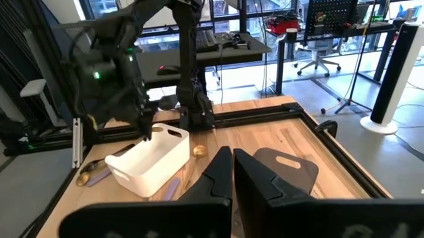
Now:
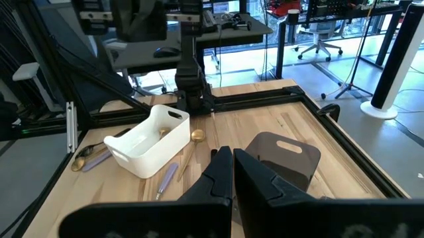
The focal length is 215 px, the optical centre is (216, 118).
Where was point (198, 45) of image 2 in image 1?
[199, 63]
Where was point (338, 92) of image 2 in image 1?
[338, 107]
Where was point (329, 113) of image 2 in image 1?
[327, 129]
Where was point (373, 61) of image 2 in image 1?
[371, 77]
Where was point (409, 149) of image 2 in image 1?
[411, 165]
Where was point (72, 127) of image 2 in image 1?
[78, 143]
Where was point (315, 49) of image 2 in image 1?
[313, 65]
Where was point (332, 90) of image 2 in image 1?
[332, 105]
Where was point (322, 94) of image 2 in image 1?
[322, 109]
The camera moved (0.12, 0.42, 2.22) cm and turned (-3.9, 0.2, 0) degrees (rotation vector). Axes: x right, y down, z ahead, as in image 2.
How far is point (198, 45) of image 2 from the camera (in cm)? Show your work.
Match in image 1: (199, 63)
Lens distortion: small
Without the rotation = (199, 63) rotated by (3.9, -0.2, 0) degrees = (198, 47)
Shift in y = 47 − 45 = 2 px, too small to triangulate
Depth ≈ 101.9 cm
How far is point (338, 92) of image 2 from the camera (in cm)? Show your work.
Match in image 1: (338, 107)
Lens distortion: small
Without the rotation = (338, 107) rotated by (3.9, -0.2, 0) degrees = (338, 92)
Shift in x = 338 − 338 = 0 px, too small to triangulate
Depth ≈ 248.2 cm
